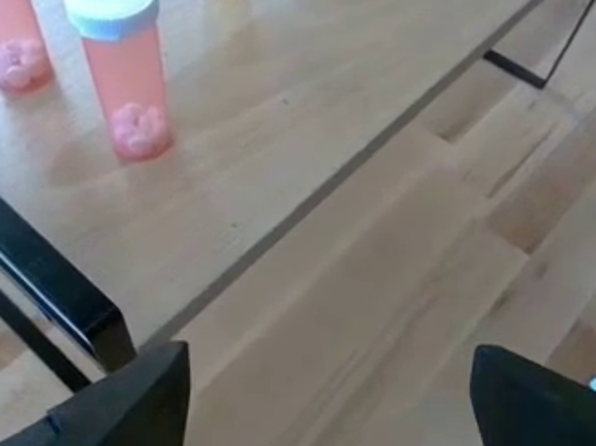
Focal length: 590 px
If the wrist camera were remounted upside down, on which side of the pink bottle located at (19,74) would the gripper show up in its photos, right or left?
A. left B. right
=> A.
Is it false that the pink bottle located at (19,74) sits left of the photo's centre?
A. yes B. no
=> B.
